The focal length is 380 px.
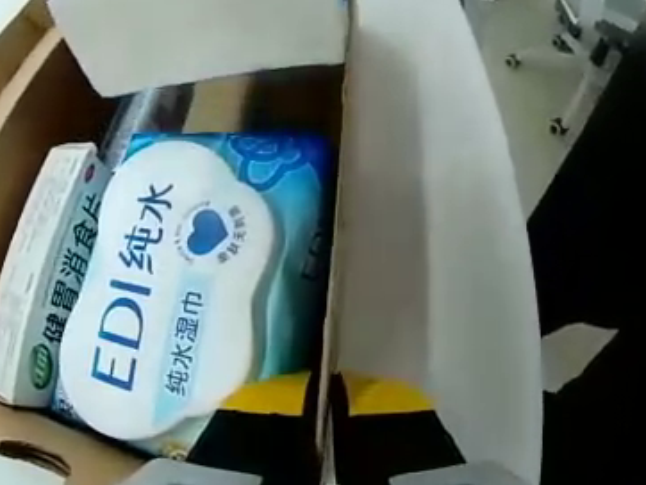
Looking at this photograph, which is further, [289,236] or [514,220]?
[514,220]

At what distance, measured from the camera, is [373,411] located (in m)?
0.083

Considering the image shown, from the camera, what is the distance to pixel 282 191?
0.441 ft

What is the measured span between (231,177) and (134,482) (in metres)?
0.103

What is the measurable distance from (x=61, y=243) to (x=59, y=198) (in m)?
0.019

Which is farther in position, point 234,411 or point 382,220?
point 382,220

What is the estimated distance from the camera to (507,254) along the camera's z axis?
0.174 metres

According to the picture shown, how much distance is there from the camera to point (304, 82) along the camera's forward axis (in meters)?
0.219

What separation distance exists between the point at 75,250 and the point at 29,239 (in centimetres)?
2.2

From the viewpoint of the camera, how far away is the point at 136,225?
123mm

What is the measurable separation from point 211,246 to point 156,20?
3.00 inches

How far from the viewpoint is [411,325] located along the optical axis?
0.547 feet

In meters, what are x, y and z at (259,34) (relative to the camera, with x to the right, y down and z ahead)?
(-0.020, -0.064, 0.103)

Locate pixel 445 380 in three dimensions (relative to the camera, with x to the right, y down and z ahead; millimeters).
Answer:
(54, 63, 155)

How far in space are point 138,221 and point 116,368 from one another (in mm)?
52

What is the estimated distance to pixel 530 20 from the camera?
1.382 meters

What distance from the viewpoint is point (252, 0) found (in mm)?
92

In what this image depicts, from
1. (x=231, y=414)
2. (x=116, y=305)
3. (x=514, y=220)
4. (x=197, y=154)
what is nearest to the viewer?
(x=231, y=414)

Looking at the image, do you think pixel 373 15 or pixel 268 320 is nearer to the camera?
pixel 268 320

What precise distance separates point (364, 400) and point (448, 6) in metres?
0.305

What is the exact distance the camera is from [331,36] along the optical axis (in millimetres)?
105

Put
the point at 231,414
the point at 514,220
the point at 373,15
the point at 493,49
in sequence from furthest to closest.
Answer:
the point at 493,49 → the point at 373,15 → the point at 514,220 → the point at 231,414

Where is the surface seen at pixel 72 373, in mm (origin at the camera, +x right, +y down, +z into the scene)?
(-87, 48, 106)
